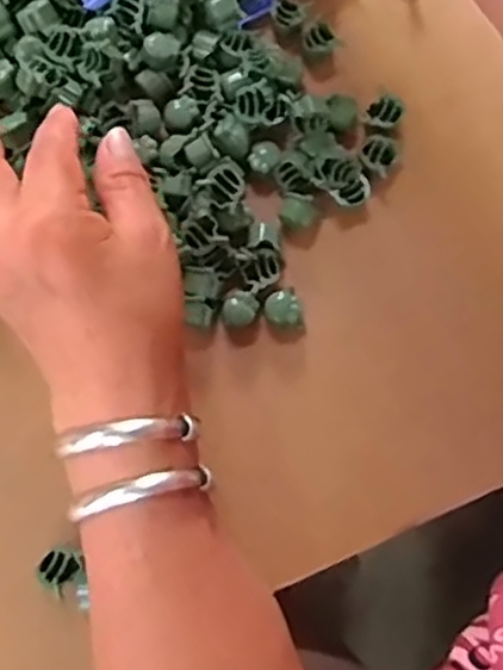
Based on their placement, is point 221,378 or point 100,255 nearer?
point 100,255

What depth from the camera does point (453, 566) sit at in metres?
0.749

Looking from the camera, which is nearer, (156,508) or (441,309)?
(156,508)

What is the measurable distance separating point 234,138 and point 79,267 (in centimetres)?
12.5

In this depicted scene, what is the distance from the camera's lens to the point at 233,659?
0.291 metres

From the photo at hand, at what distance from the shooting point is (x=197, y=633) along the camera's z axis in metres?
0.290

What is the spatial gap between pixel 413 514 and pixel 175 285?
0.152 metres

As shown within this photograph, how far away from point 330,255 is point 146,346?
0.414ft

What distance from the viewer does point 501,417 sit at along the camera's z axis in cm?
36.2

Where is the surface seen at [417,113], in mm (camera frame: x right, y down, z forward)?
(83, -111, 379)

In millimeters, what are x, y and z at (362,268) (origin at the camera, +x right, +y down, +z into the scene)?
(53, -32, 369)

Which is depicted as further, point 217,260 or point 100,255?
point 217,260

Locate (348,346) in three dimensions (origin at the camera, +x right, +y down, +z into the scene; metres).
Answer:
(0.045, 0.004, 0.363)

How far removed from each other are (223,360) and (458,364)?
110 millimetres

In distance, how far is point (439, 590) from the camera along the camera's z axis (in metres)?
0.750

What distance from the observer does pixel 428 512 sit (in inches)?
13.85

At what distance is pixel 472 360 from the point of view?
36.7cm

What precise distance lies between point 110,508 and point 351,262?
159 millimetres

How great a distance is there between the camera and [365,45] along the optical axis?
385mm

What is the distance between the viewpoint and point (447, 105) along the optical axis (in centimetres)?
38.1

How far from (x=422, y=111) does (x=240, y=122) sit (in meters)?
0.093
